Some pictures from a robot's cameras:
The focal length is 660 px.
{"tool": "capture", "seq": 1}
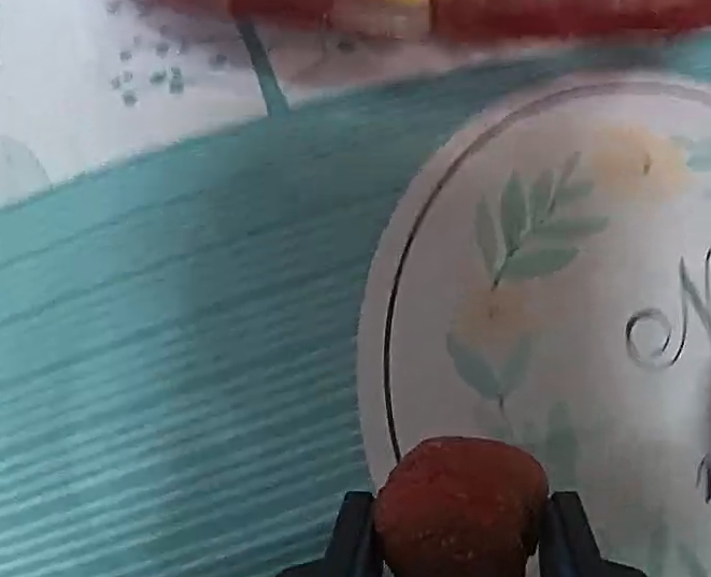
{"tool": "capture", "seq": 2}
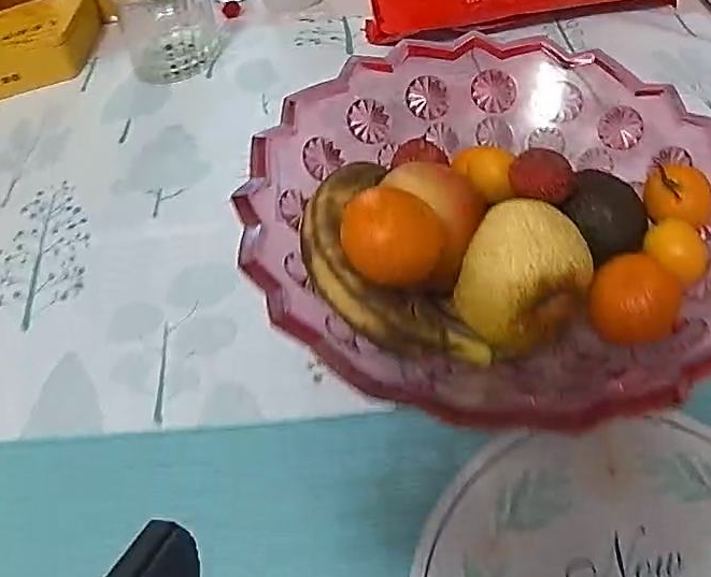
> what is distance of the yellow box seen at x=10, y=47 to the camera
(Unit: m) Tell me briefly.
The camera is 0.514m from the yellow box seen at x=10, y=47.
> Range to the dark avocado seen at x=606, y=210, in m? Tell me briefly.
0.322m, roughly.
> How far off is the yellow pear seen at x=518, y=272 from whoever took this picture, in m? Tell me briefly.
I'd say 0.286m.
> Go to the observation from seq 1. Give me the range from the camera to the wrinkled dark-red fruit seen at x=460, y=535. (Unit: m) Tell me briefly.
I'd say 0.097m.
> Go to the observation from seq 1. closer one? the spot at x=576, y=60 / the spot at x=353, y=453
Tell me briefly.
the spot at x=353, y=453
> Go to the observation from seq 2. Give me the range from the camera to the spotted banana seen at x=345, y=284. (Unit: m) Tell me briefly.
It's roughly 0.293m from the lens.
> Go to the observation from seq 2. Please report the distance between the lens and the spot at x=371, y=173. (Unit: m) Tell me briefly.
Estimated at 0.350m.
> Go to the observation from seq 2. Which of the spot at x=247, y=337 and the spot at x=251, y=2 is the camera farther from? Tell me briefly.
The spot at x=251, y=2 is deeper.
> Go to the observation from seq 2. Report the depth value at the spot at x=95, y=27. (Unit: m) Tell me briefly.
0.578m, roughly.
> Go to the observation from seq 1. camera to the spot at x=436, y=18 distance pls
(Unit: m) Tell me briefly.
0.108m from the camera.
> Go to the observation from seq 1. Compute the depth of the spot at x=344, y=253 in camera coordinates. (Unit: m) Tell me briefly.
Roughly 0.168m from the viewpoint.
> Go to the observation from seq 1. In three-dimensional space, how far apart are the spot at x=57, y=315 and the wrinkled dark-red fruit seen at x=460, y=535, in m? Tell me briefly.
About 0.118m.
